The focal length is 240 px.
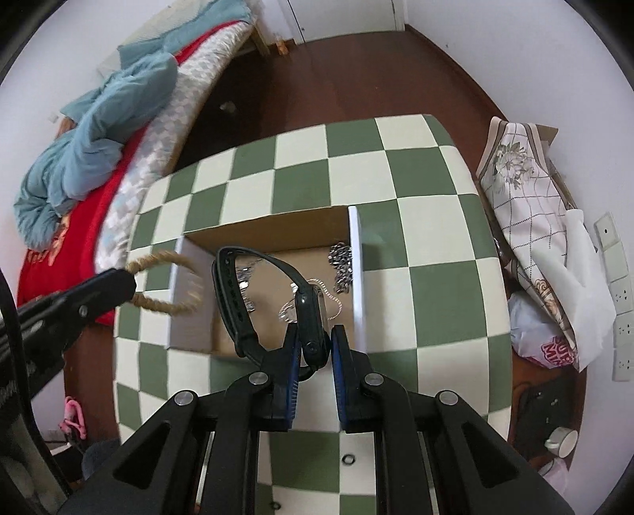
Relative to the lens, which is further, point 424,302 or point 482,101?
point 482,101

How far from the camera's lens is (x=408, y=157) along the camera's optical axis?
270mm

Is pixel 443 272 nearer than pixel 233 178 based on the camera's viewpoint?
Yes

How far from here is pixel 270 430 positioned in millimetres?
64

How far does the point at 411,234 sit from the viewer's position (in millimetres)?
241

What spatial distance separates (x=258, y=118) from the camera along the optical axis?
3.549 ft

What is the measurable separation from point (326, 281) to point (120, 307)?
14.44 inches

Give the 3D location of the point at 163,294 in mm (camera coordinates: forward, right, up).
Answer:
(304, -221, -36)

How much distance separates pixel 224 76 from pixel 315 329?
7.412 ft

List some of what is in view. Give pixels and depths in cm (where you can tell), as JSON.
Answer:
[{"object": "floral cloth", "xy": [523, 190]}, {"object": "thin silver necklace", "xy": [340, 306]}, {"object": "strap", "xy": [230, 285], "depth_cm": 13.0}, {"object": "table", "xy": [428, 258], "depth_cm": 22.9}, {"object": "open cardboard box", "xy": [274, 226], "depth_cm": 21.9}, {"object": "silver chain bracelet", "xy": [343, 266]}]

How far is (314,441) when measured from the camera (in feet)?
0.66

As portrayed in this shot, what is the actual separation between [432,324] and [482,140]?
98.4 cm

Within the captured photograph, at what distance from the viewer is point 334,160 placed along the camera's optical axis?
0.30 metres

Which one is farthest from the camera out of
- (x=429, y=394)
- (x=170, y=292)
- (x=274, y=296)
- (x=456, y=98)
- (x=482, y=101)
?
(x=456, y=98)

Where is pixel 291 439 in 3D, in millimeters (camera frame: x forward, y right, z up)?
(206, -25, -175)

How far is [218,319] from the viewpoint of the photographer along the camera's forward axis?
10.49 inches

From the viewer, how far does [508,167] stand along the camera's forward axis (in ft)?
1.39

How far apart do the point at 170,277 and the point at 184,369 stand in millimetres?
133
